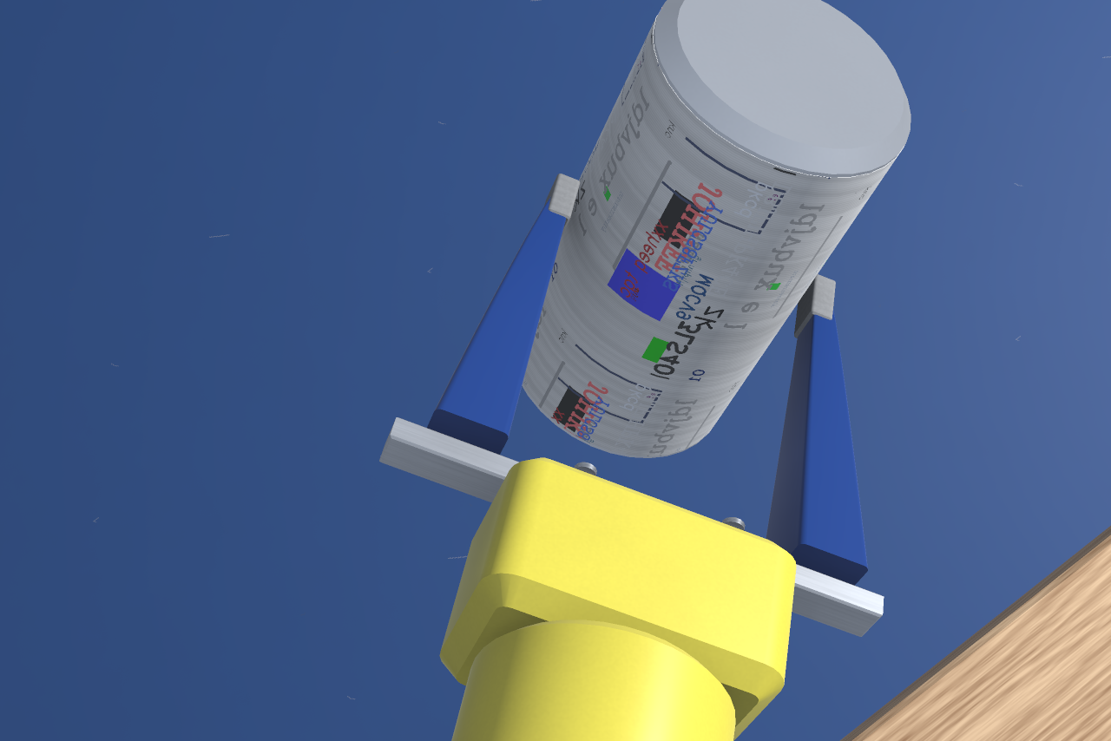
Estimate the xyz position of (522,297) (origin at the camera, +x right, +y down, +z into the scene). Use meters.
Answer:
(-0.008, -0.017, 0.364)

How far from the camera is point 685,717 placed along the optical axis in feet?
0.94

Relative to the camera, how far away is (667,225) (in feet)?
1.21

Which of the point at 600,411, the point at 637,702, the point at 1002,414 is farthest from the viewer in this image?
the point at 1002,414

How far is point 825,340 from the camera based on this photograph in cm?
39.1

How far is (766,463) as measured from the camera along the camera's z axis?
1.28 meters

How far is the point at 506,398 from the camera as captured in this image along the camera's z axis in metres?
0.34

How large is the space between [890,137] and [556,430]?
94.7cm

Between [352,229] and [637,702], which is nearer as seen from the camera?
[637,702]

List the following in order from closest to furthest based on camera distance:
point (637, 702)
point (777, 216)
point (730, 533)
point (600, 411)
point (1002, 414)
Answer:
point (637, 702)
point (730, 533)
point (777, 216)
point (600, 411)
point (1002, 414)

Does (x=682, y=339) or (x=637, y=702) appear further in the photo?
(x=682, y=339)

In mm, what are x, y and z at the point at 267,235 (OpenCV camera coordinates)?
(-249, -117, 1348)

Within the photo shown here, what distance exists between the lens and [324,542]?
129.0 centimetres

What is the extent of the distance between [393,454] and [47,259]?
110.6cm

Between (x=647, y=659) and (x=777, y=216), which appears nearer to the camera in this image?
(x=647, y=659)

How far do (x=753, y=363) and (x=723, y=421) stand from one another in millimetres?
877

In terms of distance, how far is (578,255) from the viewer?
1.302 ft

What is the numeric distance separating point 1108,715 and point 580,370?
22.8cm

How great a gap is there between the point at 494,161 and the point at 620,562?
106.4 cm

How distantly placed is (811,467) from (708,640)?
68mm

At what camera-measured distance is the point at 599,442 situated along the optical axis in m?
0.43

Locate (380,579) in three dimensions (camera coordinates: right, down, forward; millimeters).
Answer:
(-144, 172, 1281)

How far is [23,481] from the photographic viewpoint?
4.321 feet
